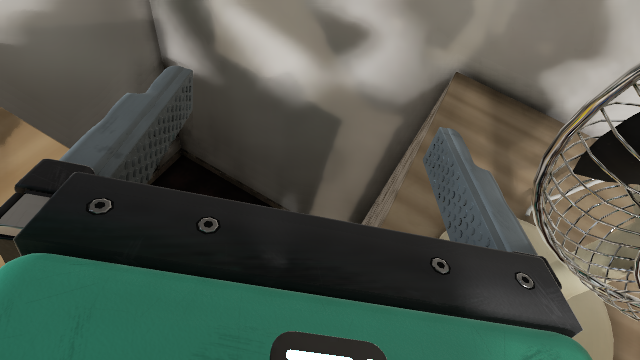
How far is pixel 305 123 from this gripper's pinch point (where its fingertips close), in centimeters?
77.1

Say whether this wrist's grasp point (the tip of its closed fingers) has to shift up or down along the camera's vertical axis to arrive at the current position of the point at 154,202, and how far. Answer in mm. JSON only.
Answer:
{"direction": "down", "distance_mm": 33}

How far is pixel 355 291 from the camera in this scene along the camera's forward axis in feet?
0.22

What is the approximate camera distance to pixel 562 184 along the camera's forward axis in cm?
52.3

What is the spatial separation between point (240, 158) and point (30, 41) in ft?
2.06

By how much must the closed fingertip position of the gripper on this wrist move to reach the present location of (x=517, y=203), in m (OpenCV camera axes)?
(0.272, 0.060, 0.323)

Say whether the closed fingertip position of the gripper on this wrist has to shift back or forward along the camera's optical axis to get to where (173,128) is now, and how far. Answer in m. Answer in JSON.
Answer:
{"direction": "back", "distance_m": 0.026}

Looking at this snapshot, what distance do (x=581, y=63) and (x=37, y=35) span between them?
956mm

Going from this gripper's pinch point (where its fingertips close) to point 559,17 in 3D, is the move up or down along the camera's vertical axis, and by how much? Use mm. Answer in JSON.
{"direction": "up", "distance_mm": 205}

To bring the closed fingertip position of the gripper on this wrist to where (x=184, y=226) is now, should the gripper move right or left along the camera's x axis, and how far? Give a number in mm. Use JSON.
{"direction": "left", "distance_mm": 25}

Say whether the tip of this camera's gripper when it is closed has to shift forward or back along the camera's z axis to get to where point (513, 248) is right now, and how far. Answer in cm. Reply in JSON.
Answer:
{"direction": "back", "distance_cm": 5.5}

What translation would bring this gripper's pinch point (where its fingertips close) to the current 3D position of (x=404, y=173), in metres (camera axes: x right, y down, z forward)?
(0.126, 0.019, 0.360)

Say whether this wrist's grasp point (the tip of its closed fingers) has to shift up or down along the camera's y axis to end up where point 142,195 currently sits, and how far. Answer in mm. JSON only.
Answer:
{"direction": "down", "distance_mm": 32}

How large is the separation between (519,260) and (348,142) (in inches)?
32.25

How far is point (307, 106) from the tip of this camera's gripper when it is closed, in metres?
0.73

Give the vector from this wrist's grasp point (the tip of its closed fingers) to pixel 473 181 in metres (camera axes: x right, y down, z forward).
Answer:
(0.059, 0.029, -0.029)

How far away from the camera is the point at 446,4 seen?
567 millimetres

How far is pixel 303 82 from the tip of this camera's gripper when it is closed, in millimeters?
695

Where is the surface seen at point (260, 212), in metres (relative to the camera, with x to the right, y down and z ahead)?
(-0.013, 0.007, 0.078)

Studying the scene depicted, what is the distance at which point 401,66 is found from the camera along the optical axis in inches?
26.77
